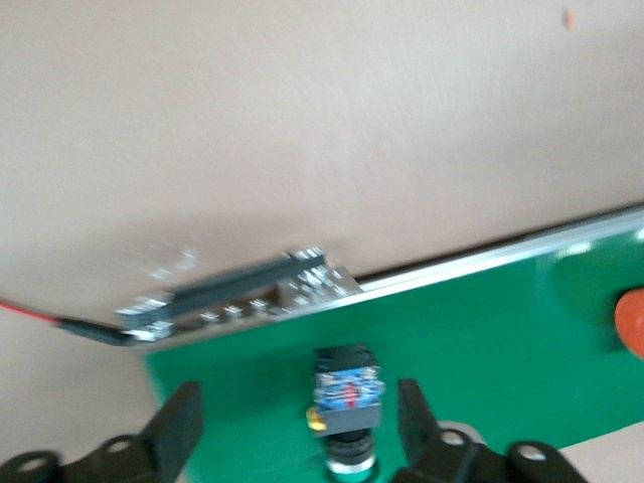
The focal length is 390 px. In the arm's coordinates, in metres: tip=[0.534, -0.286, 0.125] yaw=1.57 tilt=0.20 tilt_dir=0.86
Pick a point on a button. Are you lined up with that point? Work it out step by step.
Button: at (347, 387)
Where the gripper would land: (290, 328)
Gap right in the image: about 0.029 m
Gap up in the image: about -0.028 m
Image right, in the arm's axes = (cos(yaw), sin(yaw)) = (cos(1.57), sin(1.57)) = (0.001, 1.000)
Image up, in the arm's axes = (-sin(yaw), cos(yaw)) = (-1.000, 0.001)
Move = gap right * image right + gap up * image up = 0.029 * (0.001, 1.000) + (-0.028) * (-1.000, 0.001) = (0.028, 0.029) m
New position = tip + move = (0.534, -0.286) + (0.028, 0.029) = (0.562, -0.257) m
Length of the move = sqrt(0.028^2 + 0.029^2) = 0.040 m
Lined up (within 0.02 m)? 0.040 >= 0.02, so no
